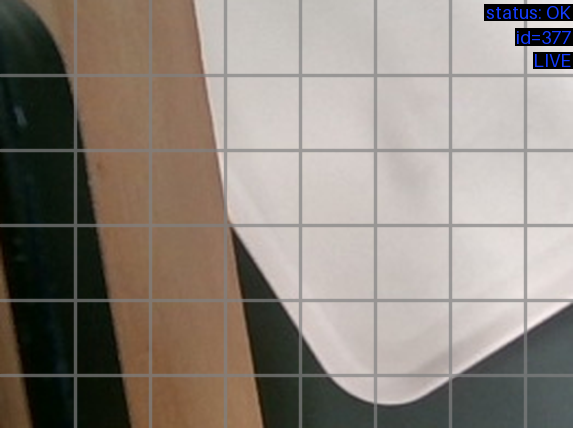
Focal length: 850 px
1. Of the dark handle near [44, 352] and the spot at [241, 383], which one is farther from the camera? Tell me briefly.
The spot at [241, 383] is further.
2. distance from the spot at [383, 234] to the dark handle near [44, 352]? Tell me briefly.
That's roughly 0.268 m.
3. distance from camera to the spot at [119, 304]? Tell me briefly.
It's roughly 0.182 m from the lens.
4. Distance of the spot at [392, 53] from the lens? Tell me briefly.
It's 0.365 m away.
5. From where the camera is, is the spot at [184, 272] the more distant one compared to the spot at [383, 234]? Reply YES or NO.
NO.
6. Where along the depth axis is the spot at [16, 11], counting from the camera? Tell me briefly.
Looks like 0.129 m.
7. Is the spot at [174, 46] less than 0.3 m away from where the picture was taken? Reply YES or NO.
YES.
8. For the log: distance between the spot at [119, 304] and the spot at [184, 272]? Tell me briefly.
Just about 0.028 m.
